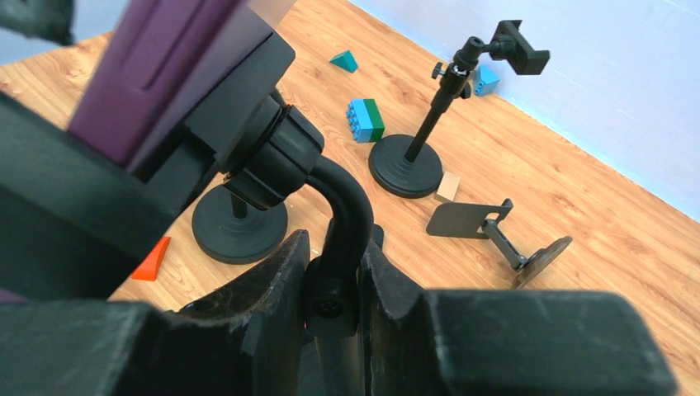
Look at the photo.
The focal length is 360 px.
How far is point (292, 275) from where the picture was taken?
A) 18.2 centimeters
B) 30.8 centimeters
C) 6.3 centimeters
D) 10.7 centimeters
D)
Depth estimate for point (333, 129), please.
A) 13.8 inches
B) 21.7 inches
B)
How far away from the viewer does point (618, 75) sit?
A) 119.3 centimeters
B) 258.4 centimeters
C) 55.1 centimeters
C)
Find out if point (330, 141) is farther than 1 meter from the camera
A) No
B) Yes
A)
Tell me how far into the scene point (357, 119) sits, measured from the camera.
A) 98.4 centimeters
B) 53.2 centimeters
B)
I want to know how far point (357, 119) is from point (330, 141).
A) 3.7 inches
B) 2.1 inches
B)
